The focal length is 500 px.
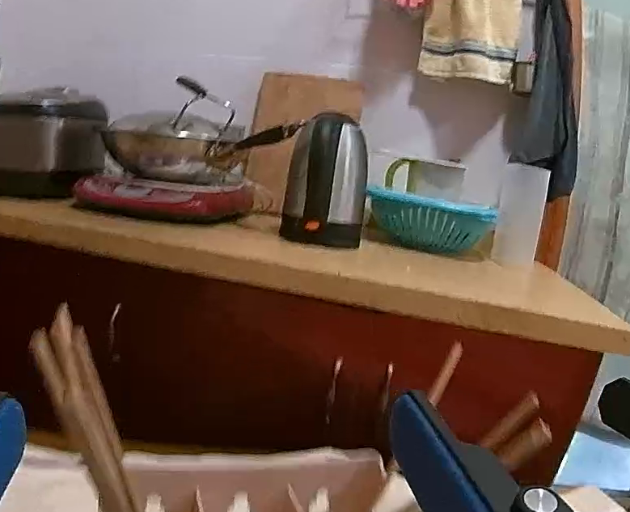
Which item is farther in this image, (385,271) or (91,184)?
(91,184)

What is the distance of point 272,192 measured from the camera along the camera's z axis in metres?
1.174

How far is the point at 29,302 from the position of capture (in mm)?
776

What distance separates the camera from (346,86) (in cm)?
117.2

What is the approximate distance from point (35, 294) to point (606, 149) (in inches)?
61.49

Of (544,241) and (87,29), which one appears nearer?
(544,241)

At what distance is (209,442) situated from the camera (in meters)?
0.757

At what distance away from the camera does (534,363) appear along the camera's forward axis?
670 mm

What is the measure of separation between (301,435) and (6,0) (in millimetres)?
1599

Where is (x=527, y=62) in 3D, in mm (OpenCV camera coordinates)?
(526, -449, 1053)

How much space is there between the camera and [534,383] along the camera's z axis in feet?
2.220

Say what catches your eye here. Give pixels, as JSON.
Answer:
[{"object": "L-shaped wooden counter", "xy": [370, 260]}]

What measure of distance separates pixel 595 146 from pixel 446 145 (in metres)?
0.571

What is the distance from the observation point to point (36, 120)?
2.840ft

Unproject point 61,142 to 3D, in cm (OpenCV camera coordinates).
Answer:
(-51.3, -24.0, 91.6)

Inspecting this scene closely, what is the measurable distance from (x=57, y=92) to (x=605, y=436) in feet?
6.248

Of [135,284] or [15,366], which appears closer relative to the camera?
[135,284]

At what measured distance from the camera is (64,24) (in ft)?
4.133
